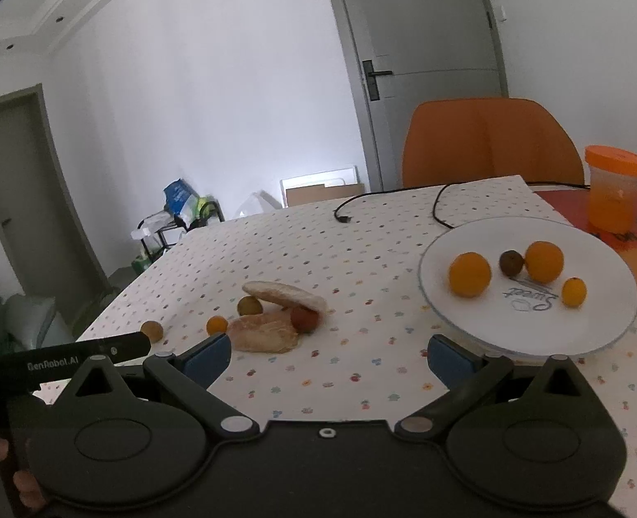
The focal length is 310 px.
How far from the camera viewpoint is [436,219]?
40.3cm

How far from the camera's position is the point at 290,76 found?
151.1 cm

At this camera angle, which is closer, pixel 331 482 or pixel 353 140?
pixel 331 482

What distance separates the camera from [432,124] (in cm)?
64.8

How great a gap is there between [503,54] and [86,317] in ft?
11.067

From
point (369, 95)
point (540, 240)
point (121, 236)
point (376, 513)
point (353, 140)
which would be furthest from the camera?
point (121, 236)

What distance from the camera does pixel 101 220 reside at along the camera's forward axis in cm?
220.3

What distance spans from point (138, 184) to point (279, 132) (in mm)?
1189

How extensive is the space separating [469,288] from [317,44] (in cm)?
167.2

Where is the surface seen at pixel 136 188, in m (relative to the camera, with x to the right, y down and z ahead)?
(-1.399, -0.542, 2.020)

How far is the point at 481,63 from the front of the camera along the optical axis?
125.5cm

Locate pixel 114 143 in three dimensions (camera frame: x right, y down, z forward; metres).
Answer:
(-1.561, -0.880, 1.848)

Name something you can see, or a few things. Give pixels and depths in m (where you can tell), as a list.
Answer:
- small orange fruit [217,325]
- orange-lidded cup [613,190]
- orange chair [489,141]: 0.646 m
- small kumquat [574,292]: 0.191 m
- red fruit [304,318]: 0.269 m
- white plate [524,336]: 0.195 m

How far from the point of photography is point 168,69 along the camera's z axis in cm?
154.9

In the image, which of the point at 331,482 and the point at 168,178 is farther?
the point at 168,178

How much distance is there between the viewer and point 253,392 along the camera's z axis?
22.4 centimetres

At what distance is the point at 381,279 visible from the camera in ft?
1.044

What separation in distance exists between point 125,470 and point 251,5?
2002 mm
